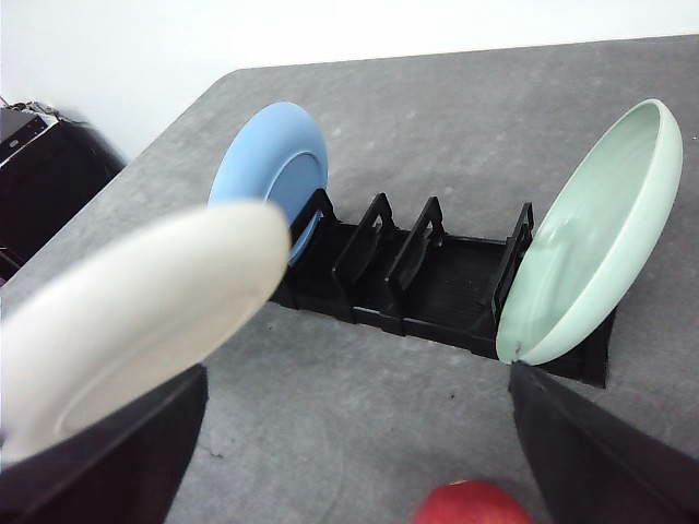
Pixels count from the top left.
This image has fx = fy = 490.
Which one's further back, the spot at <186, 478> or the spot at <618, 124>?
=> The spot at <186, 478>.
Tell me whether the spot at <184, 80> is closer to the camera than the spot at <283, 147>.
=> Nope.
Which one is more distant from the lens: the spot at <463, 250> or the spot at <249, 166>?
=> The spot at <463, 250>.
What's the distance to the spot at <197, 485> from the camera position? Give it in metres.
=> About 0.434 meters.
